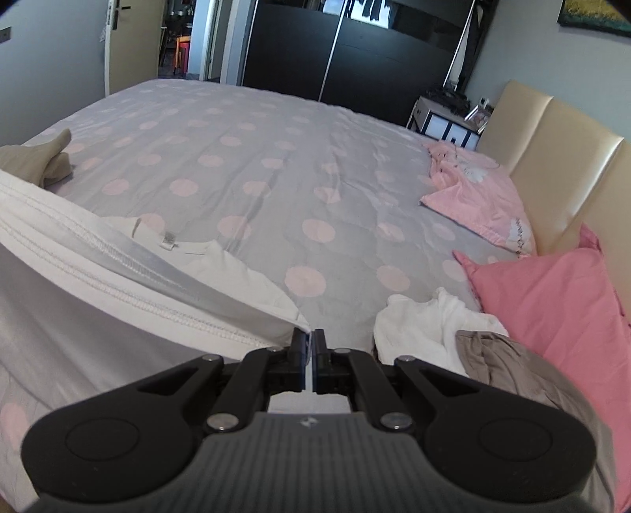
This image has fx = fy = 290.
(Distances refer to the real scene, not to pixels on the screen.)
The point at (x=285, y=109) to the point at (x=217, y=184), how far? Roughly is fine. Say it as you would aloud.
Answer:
six hundred ninety-four millimetres
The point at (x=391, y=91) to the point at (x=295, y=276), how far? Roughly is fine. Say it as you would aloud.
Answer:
two thousand six millimetres
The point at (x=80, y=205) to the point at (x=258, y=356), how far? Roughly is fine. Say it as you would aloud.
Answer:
six hundred fifty-two millimetres
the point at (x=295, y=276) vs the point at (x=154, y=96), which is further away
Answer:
the point at (x=154, y=96)
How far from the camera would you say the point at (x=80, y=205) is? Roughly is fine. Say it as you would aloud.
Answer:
four hundred ninety-four millimetres
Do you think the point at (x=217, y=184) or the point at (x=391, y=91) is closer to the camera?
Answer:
the point at (x=217, y=184)
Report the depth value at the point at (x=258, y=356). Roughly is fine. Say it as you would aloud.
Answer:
ninety-four millimetres
